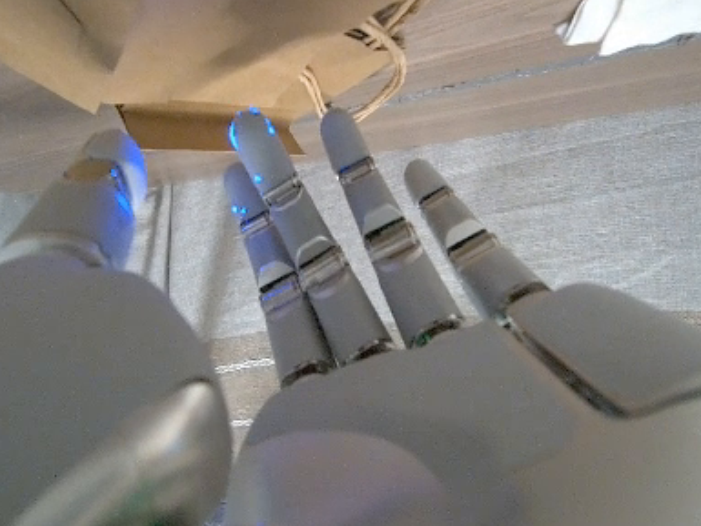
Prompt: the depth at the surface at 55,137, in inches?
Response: I'd estimate 13.2 in.

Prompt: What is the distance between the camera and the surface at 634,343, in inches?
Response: The camera is 2.5 in from the surface at 634,343.

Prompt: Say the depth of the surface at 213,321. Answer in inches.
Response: I'd say 29.9 in.

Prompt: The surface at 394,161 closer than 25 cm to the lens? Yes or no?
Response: No

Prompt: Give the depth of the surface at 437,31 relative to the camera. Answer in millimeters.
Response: I'd estimate 214 mm.

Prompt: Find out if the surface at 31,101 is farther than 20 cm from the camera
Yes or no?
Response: Yes

